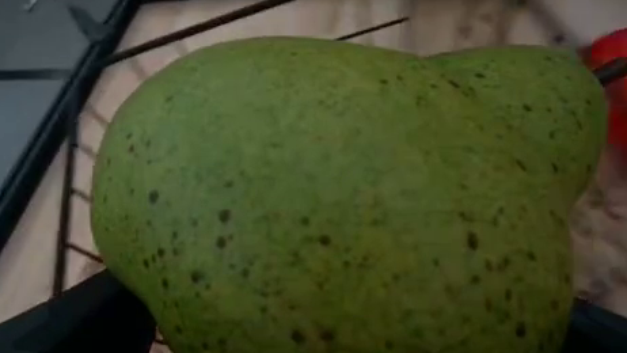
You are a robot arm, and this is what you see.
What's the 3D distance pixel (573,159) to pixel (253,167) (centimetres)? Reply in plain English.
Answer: The estimated distance from pixel (253,167) to pixel (573,159) is 5.9 centimeters.
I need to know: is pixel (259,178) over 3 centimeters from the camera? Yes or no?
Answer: Yes
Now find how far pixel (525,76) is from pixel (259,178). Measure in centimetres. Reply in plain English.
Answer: The direct distance between pixel (259,178) and pixel (525,76) works out to 5.9 centimeters.
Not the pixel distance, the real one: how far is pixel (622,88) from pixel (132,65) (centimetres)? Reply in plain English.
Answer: In the real scene, pixel (622,88) and pixel (132,65) are separated by 41.6 centimeters, point to point.
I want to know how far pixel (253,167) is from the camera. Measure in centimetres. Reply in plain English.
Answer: Pixel (253,167) has a depth from the camera of 6.1 centimeters.
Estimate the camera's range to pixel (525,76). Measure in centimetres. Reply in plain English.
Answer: The camera is separated from pixel (525,76) by 8.9 centimeters.
